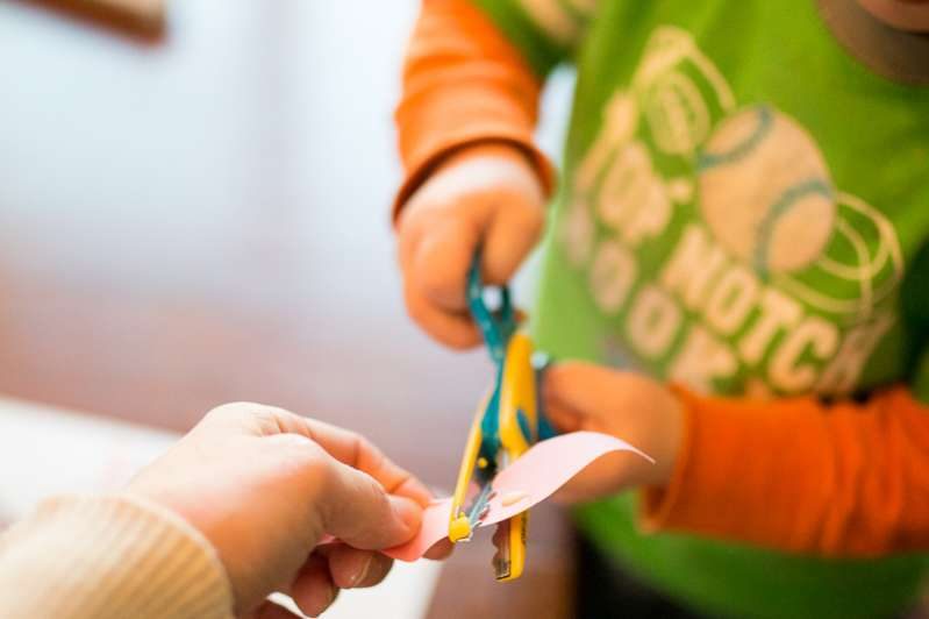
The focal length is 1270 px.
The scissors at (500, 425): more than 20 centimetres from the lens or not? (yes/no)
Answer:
yes
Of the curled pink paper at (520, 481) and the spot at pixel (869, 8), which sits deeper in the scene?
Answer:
spot at pixel (869, 8)
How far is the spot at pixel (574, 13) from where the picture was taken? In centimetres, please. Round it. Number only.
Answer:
63
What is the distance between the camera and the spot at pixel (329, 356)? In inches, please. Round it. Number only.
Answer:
28
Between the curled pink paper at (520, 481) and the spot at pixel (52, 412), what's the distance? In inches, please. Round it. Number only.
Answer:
13
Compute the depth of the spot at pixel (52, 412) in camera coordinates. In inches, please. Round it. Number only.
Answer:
26
